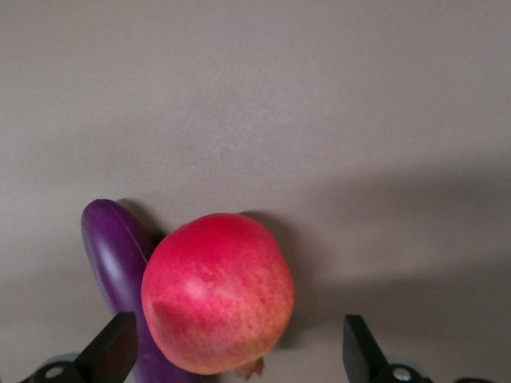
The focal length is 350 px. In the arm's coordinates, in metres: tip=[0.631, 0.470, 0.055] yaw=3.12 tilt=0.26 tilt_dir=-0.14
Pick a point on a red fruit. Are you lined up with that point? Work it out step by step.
Red fruit: pixel (216, 293)
Spot straight below the gripper: (242, 322)
Gap right in the picture ≈ -0.007 m
Gap up in the picture ≈ 0.019 m
Picture right, in the arm's axes = (cos(yaw), sin(yaw)) = (cos(3.12), sin(3.12)) = (-1.000, 0.022)
Picture up, in the arm's axes = (-sin(yaw), cos(yaw)) = (-0.022, -1.000)
Move = gap right × picture right + gap up × picture up = -0.007 × (-1.000, 0.022) + 0.019 × (-0.022, -1.000) = (0.007, -0.019) m
Goal = tip + move = (0.631, 0.470) + (0.007, -0.019) = (0.638, 0.451) m
Distance to move = √(0.007² + (-0.019)²) = 0.02025 m
Lined up (within 0.02 m)? 0.02025 ≥ 0.02, so no
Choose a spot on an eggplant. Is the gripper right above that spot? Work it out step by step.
Eggplant: pixel (118, 249)
Spot straight below the gripper: (242, 322)
Gap right in the picture ≈ -0.081 m
Gap up in the picture ≈ 0.026 m
Picture right, in the arm's axes = (cos(yaw), sin(yaw)) = (cos(3.12), sin(3.12)) = (-1.000, 0.022)
Picture up, in the arm's axes = (-sin(yaw), cos(yaw)) = (-0.022, -1.000)
Move = gap right × picture right + gap up × picture up = -0.081 × (-1.000, 0.022) + 0.026 × (-0.022, -1.000) = (0.080, -0.028) m
Goal = tip + move = (0.631, 0.470) + (0.080, -0.028) = (0.711, 0.442) m
Distance to move = √(0.080² + (-0.028)²) = 0.085 m
Lined up (within 0.02 m)? 0.085 ≥ 0.02, so no
